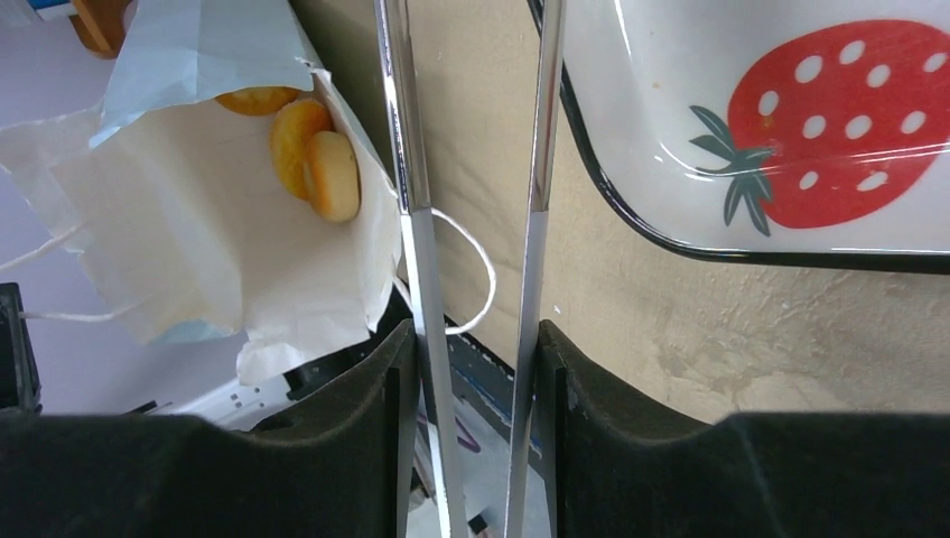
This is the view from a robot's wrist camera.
> Because of the paper bag at x=212, y=257, which side of the frame is the safe lane, left or right?
Right.
> If the camera panned left, would the strawberry-print tray at x=756, y=109's distance from the centre of the view grow?
Yes.
